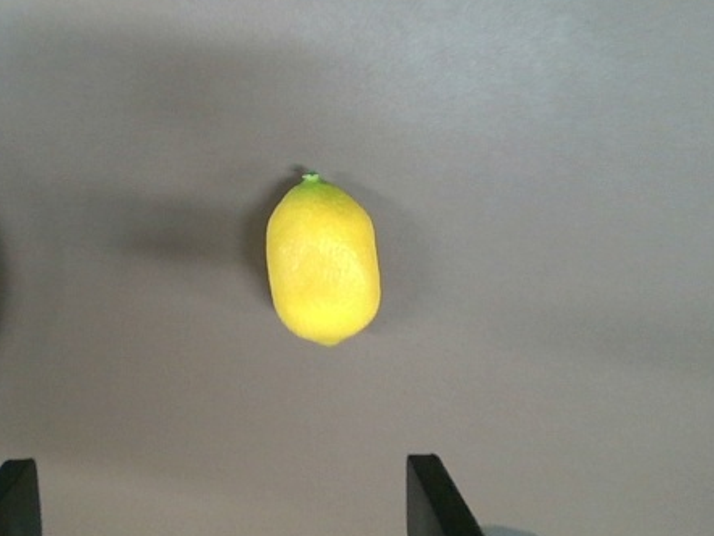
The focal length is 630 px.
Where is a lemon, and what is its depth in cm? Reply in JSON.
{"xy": [320, 238], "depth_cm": 30.8}
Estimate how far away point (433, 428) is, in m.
0.39
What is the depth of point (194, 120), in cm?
35.1
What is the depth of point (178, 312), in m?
0.38
